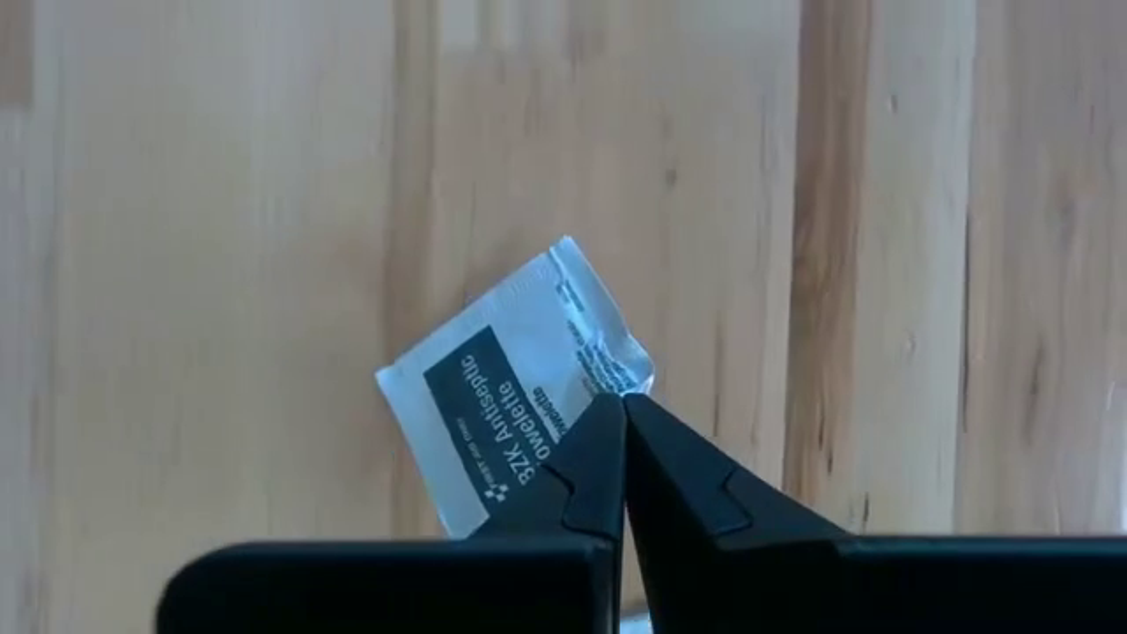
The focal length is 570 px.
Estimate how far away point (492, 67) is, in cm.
12.9
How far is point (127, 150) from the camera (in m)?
0.127
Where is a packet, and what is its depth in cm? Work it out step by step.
Position in the image: (490, 388)
Edge pixels: (415, 458), (617, 310)
Span in pixels = √((617 − 415)² + (458 − 310)²) = 250 px
Physical span ≈ 5.6 cm
Depth = focal length × physical span ÷ span in pixels = 570 × 5.6 ÷ 250 = 12.8 cm
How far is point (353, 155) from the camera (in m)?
0.129
